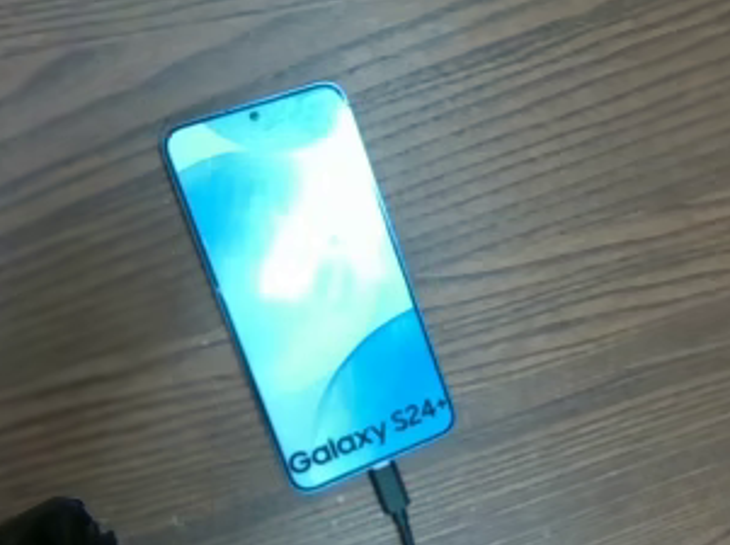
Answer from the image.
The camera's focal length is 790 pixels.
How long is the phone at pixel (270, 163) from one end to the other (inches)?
Looks like 6.1 inches.

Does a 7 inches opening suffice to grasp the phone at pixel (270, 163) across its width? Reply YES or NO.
YES

